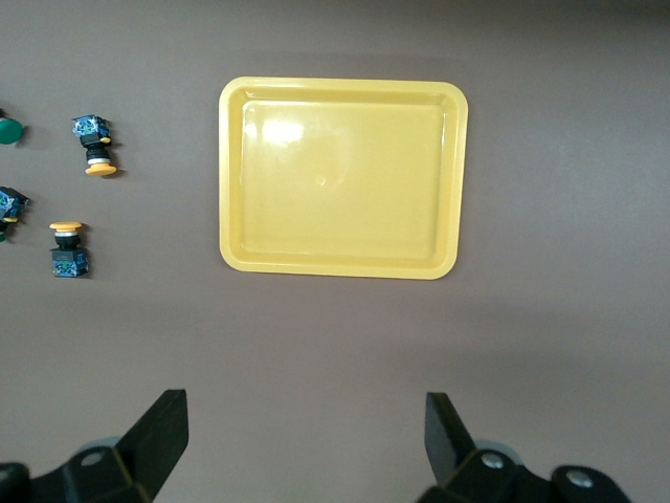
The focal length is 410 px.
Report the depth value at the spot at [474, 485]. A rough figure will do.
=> Estimated at 10 cm.
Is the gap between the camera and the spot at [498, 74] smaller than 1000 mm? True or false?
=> True.
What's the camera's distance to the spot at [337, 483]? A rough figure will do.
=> Maybe 65 cm.
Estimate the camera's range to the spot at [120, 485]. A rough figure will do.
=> Depth: 10 cm.
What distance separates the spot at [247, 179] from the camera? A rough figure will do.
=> Its depth is about 59 cm.
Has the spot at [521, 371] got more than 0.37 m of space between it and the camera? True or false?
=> True.
